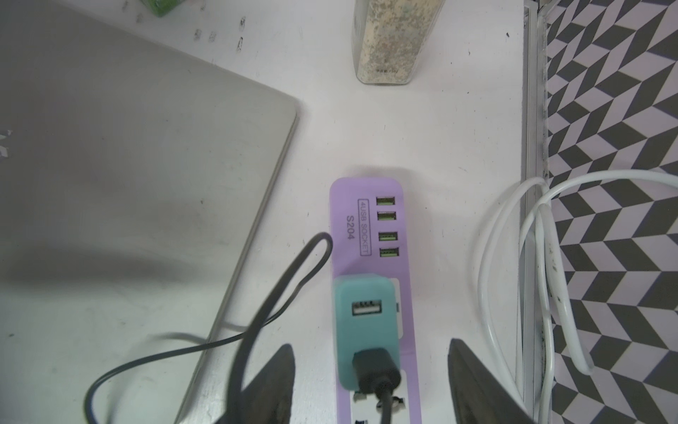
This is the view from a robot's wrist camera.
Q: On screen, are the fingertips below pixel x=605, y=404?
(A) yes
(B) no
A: (B)
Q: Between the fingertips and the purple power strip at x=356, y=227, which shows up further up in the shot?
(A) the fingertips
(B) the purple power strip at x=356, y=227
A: (B)
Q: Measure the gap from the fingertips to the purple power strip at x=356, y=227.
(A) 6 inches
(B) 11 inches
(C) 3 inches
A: (C)
